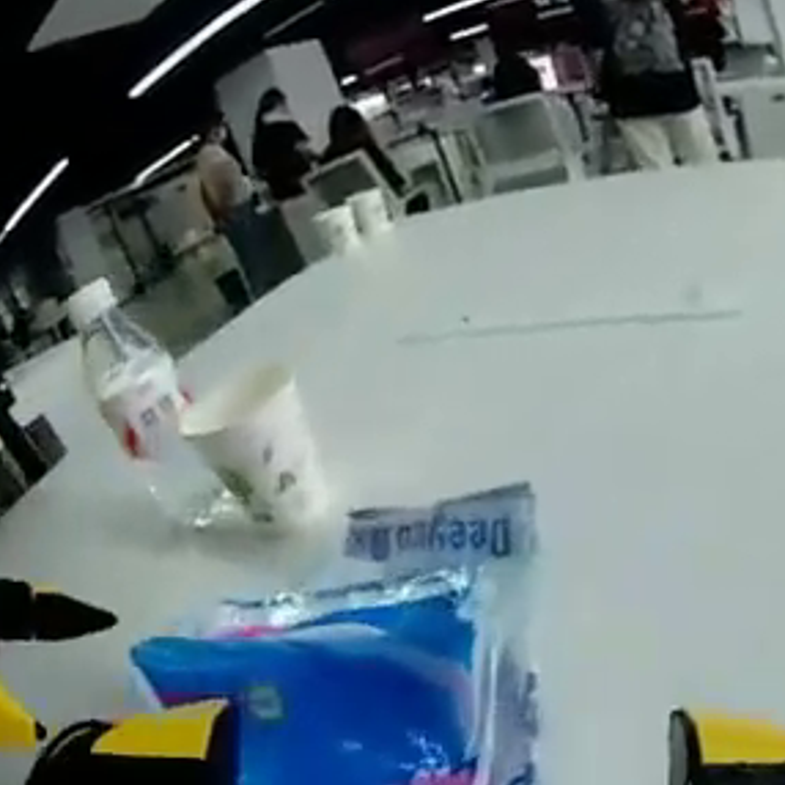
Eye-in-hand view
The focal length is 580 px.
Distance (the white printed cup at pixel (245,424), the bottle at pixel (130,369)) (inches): 4.0
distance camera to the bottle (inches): 12.3
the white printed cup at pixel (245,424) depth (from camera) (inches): 11.1
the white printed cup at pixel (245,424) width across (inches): 2.2
